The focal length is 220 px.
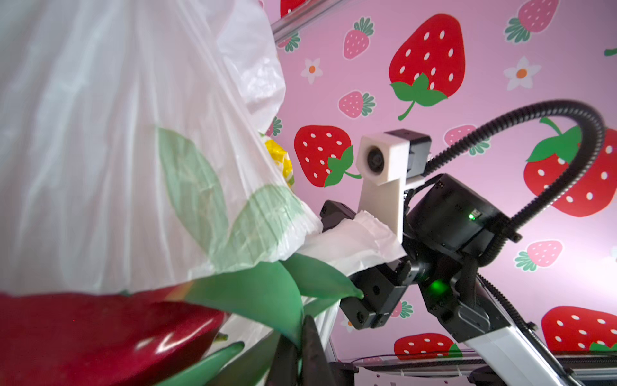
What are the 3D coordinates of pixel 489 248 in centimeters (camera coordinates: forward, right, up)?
(21.3, 18.8, -4.2)

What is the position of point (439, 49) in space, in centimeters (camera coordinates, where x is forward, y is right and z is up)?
(51.7, 33.7, 34.2)

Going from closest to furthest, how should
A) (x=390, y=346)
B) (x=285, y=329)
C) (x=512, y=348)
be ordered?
1. (x=285, y=329)
2. (x=512, y=348)
3. (x=390, y=346)

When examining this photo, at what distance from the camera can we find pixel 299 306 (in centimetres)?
8.7

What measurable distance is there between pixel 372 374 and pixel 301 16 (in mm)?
791

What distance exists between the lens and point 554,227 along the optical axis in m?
0.508

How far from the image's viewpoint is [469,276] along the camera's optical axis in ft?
0.725

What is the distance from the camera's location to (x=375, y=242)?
162 millimetres

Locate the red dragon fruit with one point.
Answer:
(83, 334)

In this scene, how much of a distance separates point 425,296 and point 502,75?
53.7cm

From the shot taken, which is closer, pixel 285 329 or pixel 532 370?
pixel 285 329

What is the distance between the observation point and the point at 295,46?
615 millimetres

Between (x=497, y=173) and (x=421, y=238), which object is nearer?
(x=421, y=238)

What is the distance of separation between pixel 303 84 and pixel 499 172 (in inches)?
21.50

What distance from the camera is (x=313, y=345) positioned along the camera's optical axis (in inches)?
2.87

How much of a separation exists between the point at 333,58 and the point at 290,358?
673 millimetres

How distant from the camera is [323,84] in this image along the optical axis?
1.997 feet

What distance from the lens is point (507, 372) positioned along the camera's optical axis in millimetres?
245
